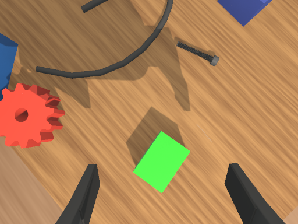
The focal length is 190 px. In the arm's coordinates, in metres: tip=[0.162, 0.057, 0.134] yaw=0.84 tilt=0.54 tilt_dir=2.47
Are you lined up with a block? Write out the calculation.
Block: pixel (161, 161)
Spot straight below the gripper: (160, 163)
Offset right in the picture ≈ 0.000 m
Offset up in the picture ≈ 0.001 m
Picture right, in the arm's axes = (cos(yaw), sin(yaw)) = (cos(0.84), sin(0.84)) = (0.667, 0.745)
Picture up, in the arm's axes = (-sin(yaw), cos(yaw)) = (-0.745, 0.667)
Move = offset right * picture right + offset up * picture up = 0.000 * (0.667, 0.745) + 0.001 * (-0.745, 0.667) = (-0.001, 0.001) m
New position = tip + move = (0.162, 0.057) + (-0.001, 0.001) = (0.161, 0.058) m
Length of the move = sqrt((-0.001)^2 + 0.001^2) = 0.001 m
Lined up (within 0.02 m)? 0.001 < 0.02, so yes
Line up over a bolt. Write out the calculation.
Bolt: pixel (197, 52)
Spot straight below the gripper: (160, 163)
Offset right in the picture ≈ 0.037 m
Offset up in the picture ≈ 0.100 m
Picture right, in the arm's axes = (cos(yaw), sin(yaw)) = (cos(0.84), sin(0.84)) = (0.667, 0.745)
Picture up, in the arm's axes = (-sin(yaw), cos(yaw)) = (-0.745, 0.667)
Move = offset right * picture right + offset up * picture up = 0.037 * (0.667, 0.745) + 0.100 * (-0.745, 0.667) = (-0.050, 0.094) m
New position = tip + move = (0.162, 0.057) + (-0.050, 0.094) = (0.112, 0.151) m
Length of the move = sqrt((-0.050)^2 + 0.094^2) = 0.106 m
Lined up to begin with (within 0.02 m)? 0.106 >= 0.02, so no
